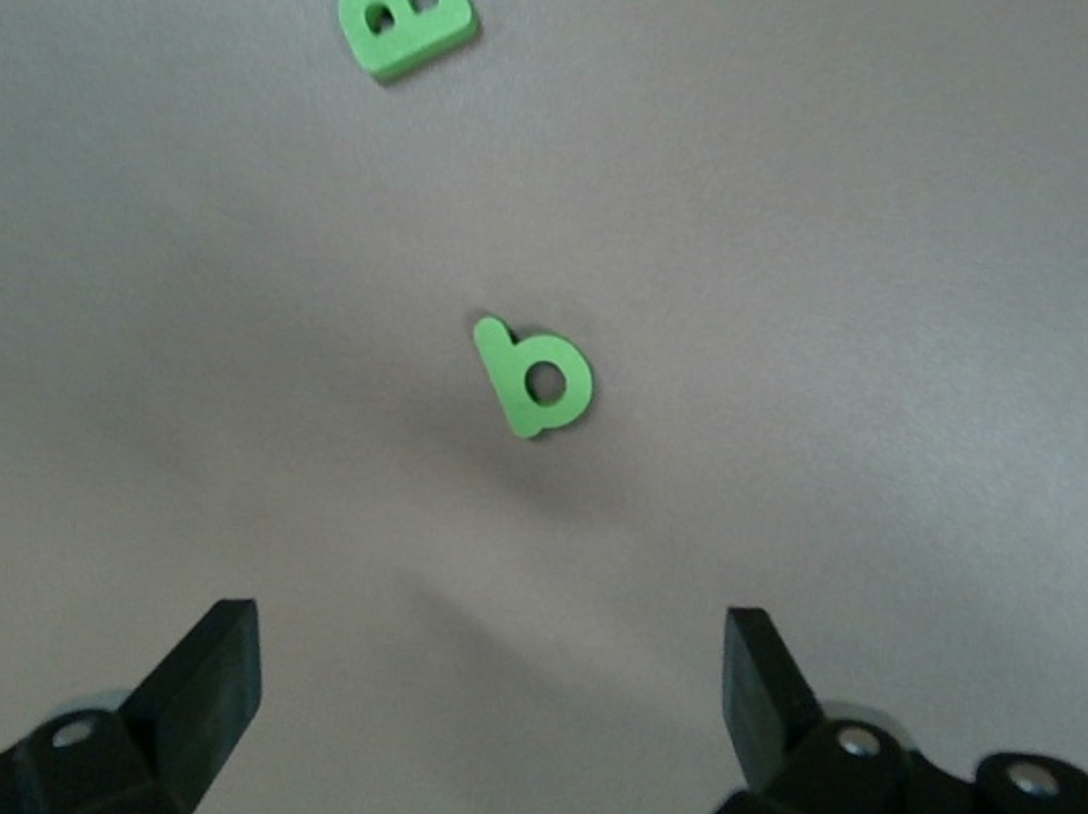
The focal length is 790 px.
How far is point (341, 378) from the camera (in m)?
0.21
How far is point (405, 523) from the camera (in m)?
0.22
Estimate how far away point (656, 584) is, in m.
0.21
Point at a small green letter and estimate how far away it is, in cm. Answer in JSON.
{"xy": [507, 358], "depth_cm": 20.2}
